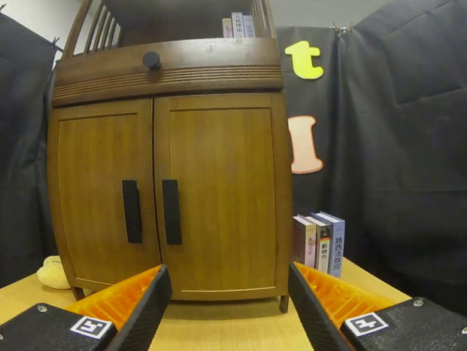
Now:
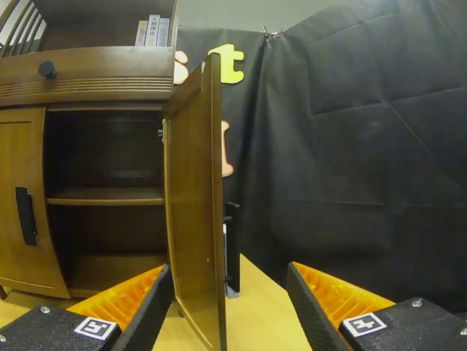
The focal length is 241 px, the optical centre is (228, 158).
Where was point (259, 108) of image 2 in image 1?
[343, 102]
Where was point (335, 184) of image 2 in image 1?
[428, 173]
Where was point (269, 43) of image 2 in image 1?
[342, 38]
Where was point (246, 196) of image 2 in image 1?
[335, 190]
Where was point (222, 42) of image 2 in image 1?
[297, 39]
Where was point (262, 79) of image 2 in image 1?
[340, 73]
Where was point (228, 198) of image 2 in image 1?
[314, 193]
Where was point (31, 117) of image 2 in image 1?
[137, 108]
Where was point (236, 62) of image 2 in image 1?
[313, 58]
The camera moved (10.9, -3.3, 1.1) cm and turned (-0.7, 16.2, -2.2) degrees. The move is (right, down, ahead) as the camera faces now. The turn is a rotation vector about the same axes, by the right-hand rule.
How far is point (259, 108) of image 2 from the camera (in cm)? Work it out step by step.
In image 1: (343, 102)
Lens distortion: too large to triangulate
Estimated depth ≈ 123.5 cm
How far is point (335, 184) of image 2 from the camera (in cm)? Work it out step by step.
In image 1: (428, 173)
Lens distortion: too large to triangulate
Estimated depth ≈ 75.0 cm
